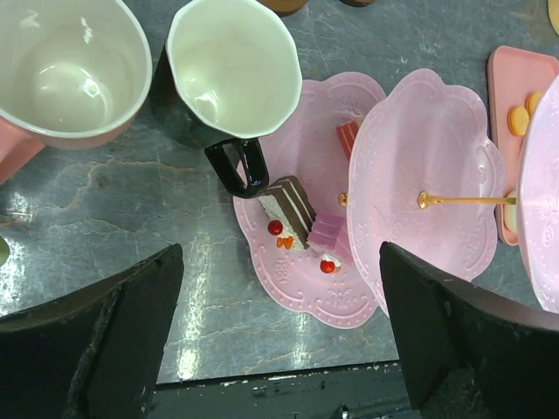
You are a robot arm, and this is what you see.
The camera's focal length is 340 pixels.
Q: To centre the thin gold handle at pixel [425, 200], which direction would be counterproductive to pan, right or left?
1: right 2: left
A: 2
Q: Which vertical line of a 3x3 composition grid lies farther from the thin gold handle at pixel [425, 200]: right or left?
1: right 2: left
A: 2
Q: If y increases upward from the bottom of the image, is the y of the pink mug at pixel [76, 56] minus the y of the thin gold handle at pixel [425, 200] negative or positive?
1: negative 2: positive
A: 2
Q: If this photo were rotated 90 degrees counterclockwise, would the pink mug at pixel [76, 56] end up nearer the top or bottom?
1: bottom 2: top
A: 1
